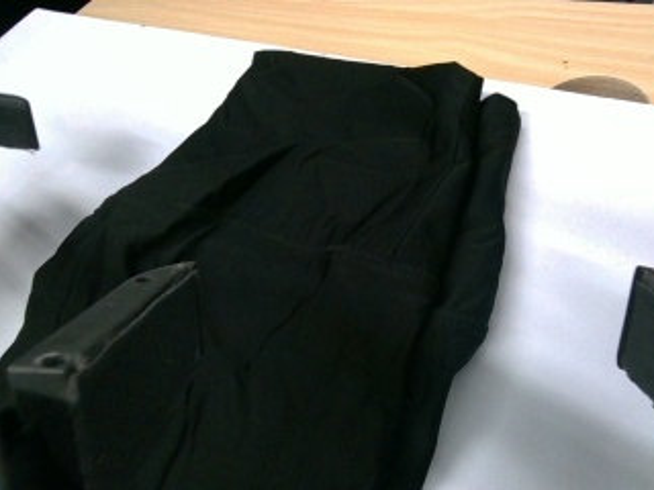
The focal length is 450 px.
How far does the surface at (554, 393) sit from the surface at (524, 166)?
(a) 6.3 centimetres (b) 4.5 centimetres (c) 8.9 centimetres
c

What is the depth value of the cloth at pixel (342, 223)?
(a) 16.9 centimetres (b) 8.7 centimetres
a

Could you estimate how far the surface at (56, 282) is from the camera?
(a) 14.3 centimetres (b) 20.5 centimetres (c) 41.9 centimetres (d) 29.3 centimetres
b

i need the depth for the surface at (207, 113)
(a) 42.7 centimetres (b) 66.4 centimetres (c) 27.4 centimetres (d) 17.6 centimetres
c

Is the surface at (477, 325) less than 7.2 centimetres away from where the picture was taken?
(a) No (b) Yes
a

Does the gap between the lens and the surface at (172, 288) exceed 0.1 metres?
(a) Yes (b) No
b

